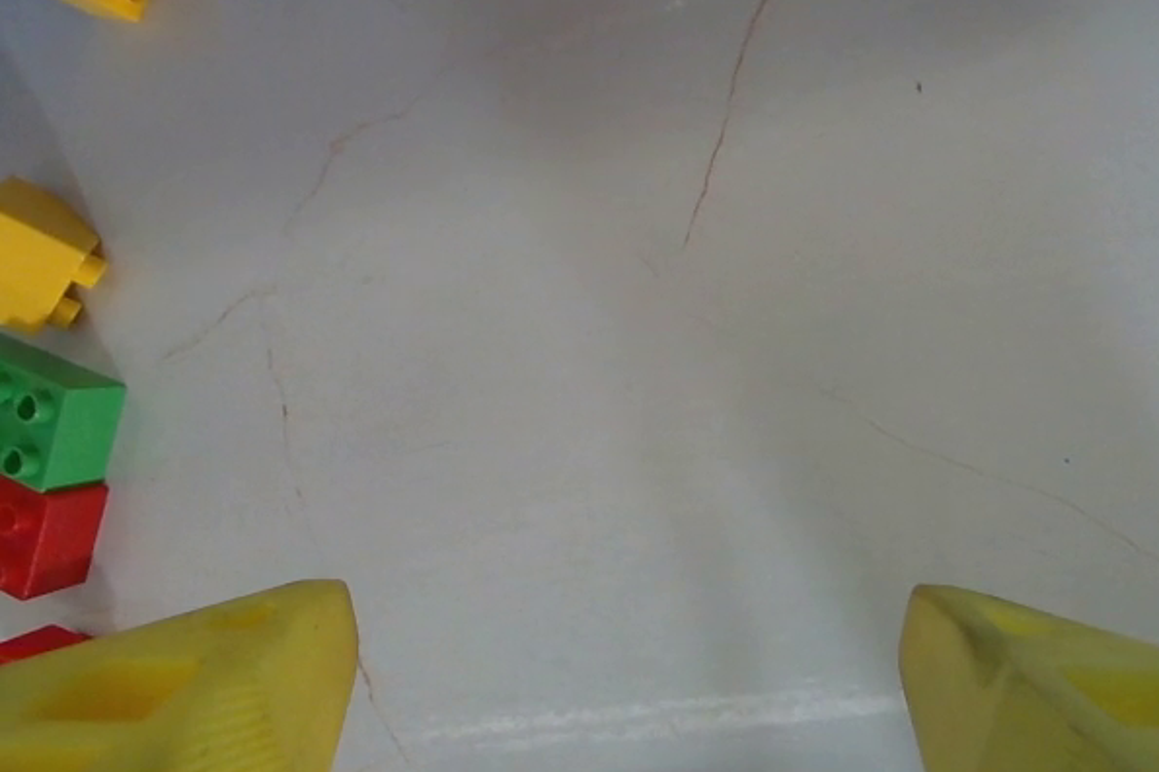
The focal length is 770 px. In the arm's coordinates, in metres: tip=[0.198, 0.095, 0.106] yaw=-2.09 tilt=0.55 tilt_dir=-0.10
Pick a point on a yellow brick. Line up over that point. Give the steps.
Yellow brick: at (49, 248)
Going straight down, the gripper lands at: (722, 497)
Offset right in the image ≈ -0.188 m
Offset up in the image ≈ 0.065 m
Image right, in the arm's axes = (cos(yaw), sin(yaw)) = (cos(-2.09), sin(-2.09)) = (-0.496, -0.868)
Image up, in the arm's axes = (-sin(yaw), cos(yaw)) = (0.868, -0.496)
Move = offset right × image right + offset up × image up = -0.188 × (-0.496, -0.868) + 0.065 × (0.868, -0.496) = (0.150, 0.131) m
New position = tip + move = (0.198, 0.095) + (0.150, 0.131) = (0.348, 0.226) m
Length of the move = √(0.150² + 0.131²) = 0.199 m
Lined up to begin with (within 0.02 m)? 0.199 ≥ 0.02, so no
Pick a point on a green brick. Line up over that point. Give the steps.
Green brick: at (59, 406)
Going straight down, the gripper lands at: (722, 497)
Offset right in the image ≈ -0.183 m
Offset up in the image ≈ 0.021 m
Image right, in the arm's axes = (cos(yaw), sin(yaw)) = (cos(-2.09), sin(-2.09)) = (-0.496, -0.868)
Image up, in the arm's axes = (-sin(yaw), cos(yaw)) = (0.868, -0.496)
Move = offset right × image right + offset up × image up = -0.183 × (-0.496, -0.868) + 0.021 × (0.868, -0.496) = (0.109, 0.148) m
New position = tip + move = (0.198, 0.095) + (0.109, 0.148) = (0.307, 0.243) m
Length of the move = √(0.109² + 0.148²) = 0.184 m
Lined up to begin with (within 0.02 m)? 0.184 ≥ 0.02, so no
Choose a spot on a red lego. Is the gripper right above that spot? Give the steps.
Red lego: at (49, 531)
Going straight down, the gripper lands at: (722, 497)
Offset right in the image ≈ -0.191 m
Offset up in the image ≈ -0.016 m
Image right, in the arm's axes = (cos(yaw), sin(yaw)) = (cos(-2.09), sin(-2.09)) = (-0.496, -0.868)
Image up, in the arm's axes = (-sin(yaw), cos(yaw)) = (0.868, -0.496)
Move = offset right × image right + offset up × image up = -0.191 × (-0.496, -0.868) + (-0.016) × (0.868, -0.496) = (0.081, 0.174) m
New position = tip + move = (0.198, 0.095) + (0.081, 0.174) = (0.279, 0.269) m
Length of the move = √(0.081² + 0.174²) = 0.192 m
Lined up (within 0.02 m)? 0.192 ≥ 0.02, so no
